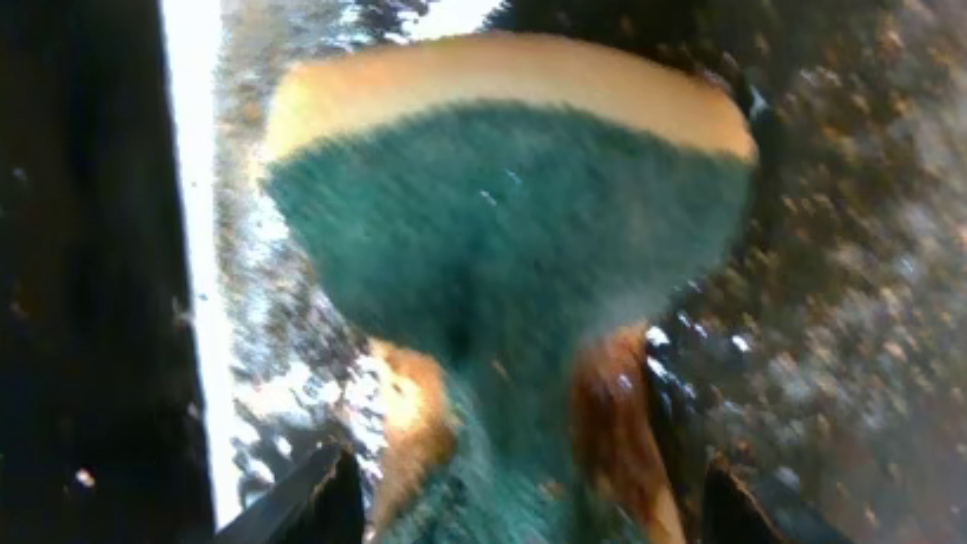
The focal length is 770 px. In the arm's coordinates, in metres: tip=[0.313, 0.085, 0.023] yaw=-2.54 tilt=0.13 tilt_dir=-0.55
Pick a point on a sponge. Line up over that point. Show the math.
Sponge: at (502, 197)
Going straight down, the gripper lands at: (525, 486)
Offset right in the picture ≈ -0.003 m
Offset up in the picture ≈ 0.038 m
Picture right, in the arm's axes = (cos(yaw), sin(yaw)) = (cos(-2.54), sin(-2.54)) = (-0.824, -0.566)
Picture up, in the arm's axes = (-sin(yaw), cos(yaw)) = (0.566, -0.824)
Move = offset right × picture right + offset up × picture up = -0.003 × (-0.824, -0.566) + 0.038 × (0.566, -0.824) = (0.024, -0.030) m
New position = tip + move = (0.313, 0.085) + (0.024, -0.030) = (0.337, 0.055) m
Distance to move = √(0.024² + (-0.030)²) = 0.038 m
Lined up before moving (within 0.02 m)? 0.038 ≥ 0.02, so no
